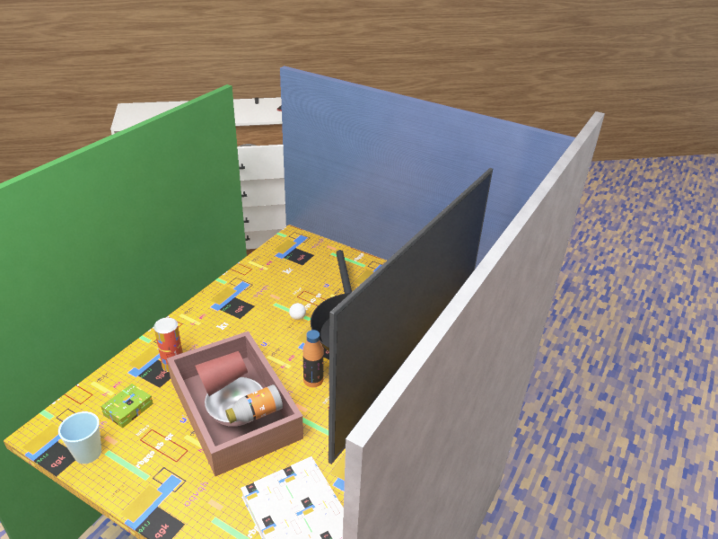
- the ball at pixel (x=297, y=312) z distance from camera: 5.4 ft
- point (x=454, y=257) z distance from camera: 4.6 ft
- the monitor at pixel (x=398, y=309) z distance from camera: 4.0 ft
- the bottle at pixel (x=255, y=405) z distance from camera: 4.3 ft
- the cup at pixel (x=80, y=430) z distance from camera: 4.3 ft
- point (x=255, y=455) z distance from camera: 4.3 ft
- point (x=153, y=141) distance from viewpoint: 5.6 ft
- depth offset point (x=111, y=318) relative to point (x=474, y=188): 1.4 ft
